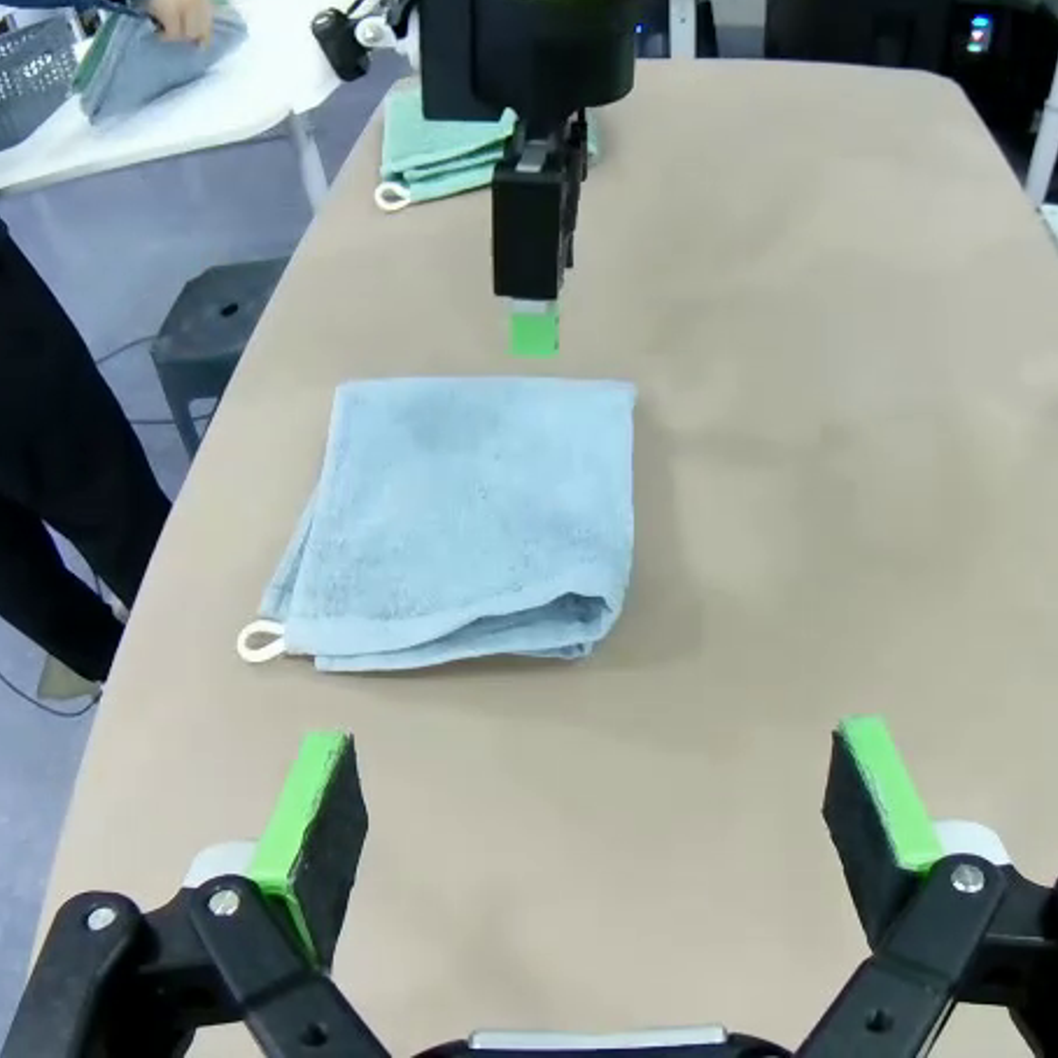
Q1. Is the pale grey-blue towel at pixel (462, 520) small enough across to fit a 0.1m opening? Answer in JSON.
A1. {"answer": false}

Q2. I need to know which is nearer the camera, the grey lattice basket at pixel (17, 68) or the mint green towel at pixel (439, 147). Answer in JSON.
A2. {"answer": "mint green towel"}

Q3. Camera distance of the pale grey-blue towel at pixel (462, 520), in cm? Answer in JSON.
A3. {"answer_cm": 44.7}

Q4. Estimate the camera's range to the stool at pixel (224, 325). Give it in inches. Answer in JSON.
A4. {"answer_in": 52.1}

